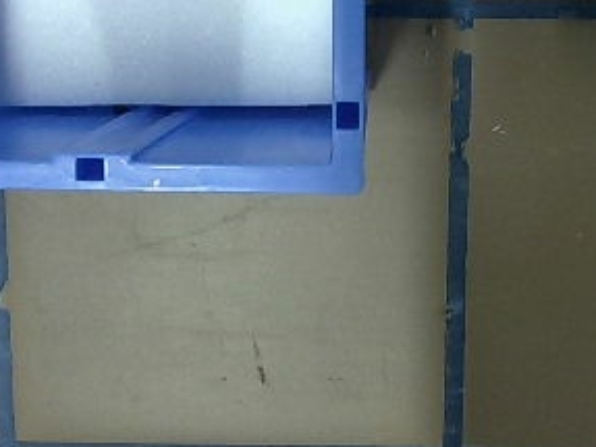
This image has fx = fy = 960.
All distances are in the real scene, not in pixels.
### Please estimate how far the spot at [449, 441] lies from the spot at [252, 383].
Approximately 0.111 metres.

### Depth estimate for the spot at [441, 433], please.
Approximately 0.525 metres.

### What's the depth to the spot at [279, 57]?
Approximately 0.452 metres.

